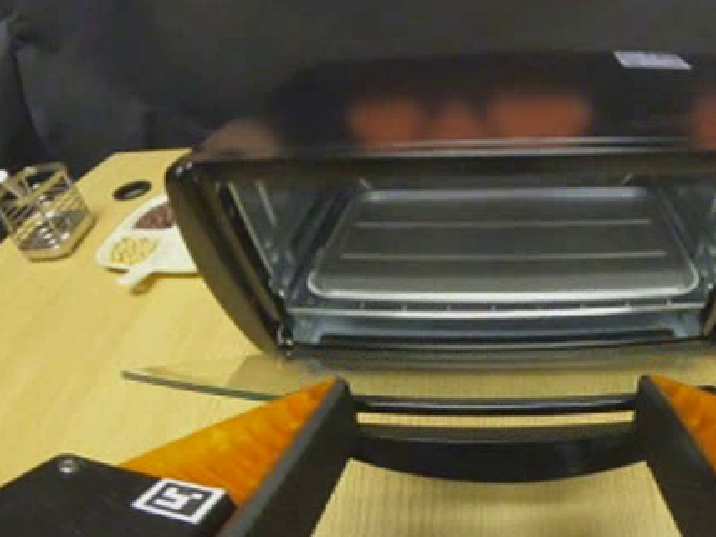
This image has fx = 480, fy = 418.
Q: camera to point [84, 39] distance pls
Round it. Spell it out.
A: Eighty centimetres.
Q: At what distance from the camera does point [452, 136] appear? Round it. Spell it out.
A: Twenty-one centimetres.
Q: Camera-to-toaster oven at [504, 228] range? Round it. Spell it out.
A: Thirty-four centimetres.
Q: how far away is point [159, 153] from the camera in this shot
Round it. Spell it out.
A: Seventy-four centimetres.
